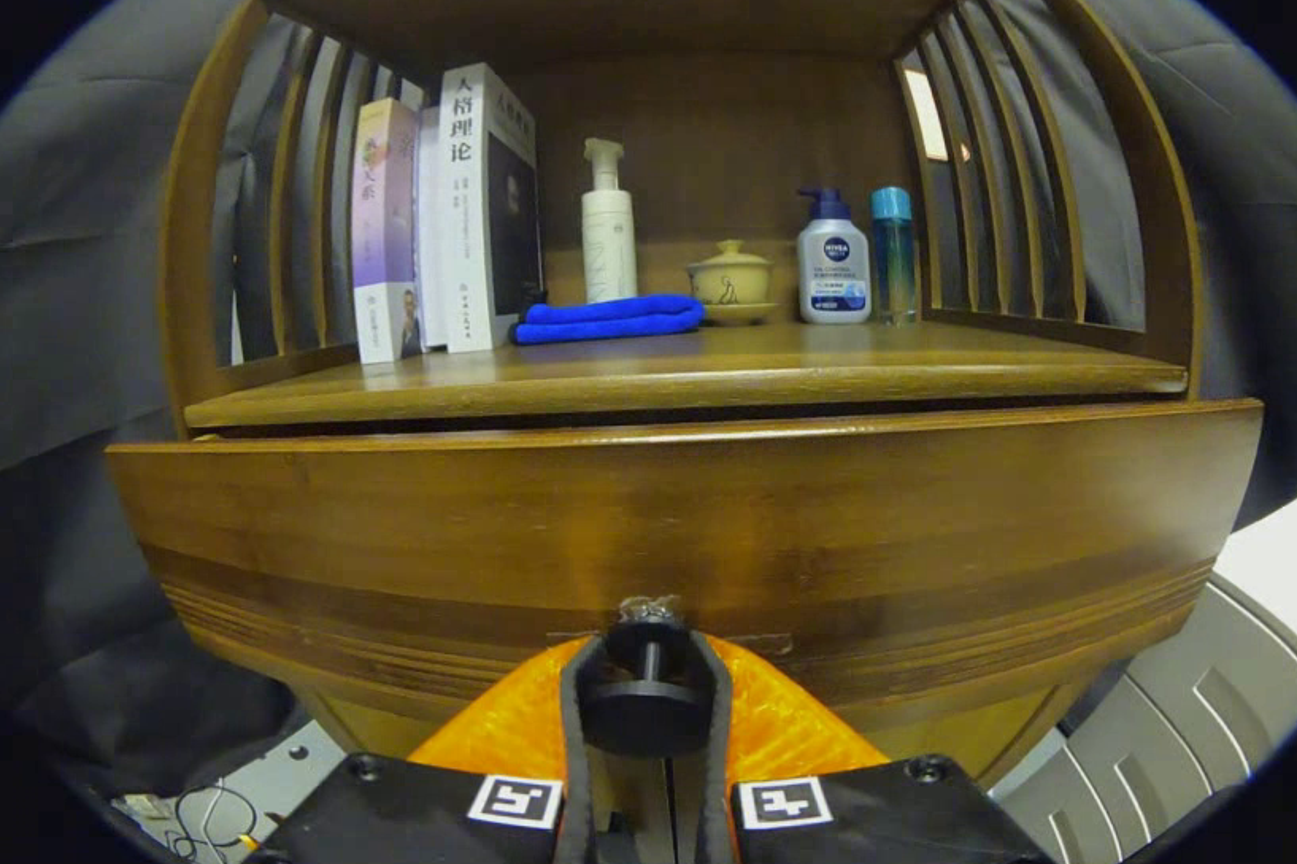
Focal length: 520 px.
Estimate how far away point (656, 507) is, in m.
0.137
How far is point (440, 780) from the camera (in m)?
0.061
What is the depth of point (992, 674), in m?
0.142
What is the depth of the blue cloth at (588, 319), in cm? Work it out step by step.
Physical span ≈ 13.2 cm
Edge pixels: (517, 325), (702, 311)
Span in the image = √((702 − 517)² + (325 − 311)²) = 186 px
Distance from the camera = focal length × physical span ÷ span in the image = 520 × 13.2 ÷ 186 = 36.9 cm
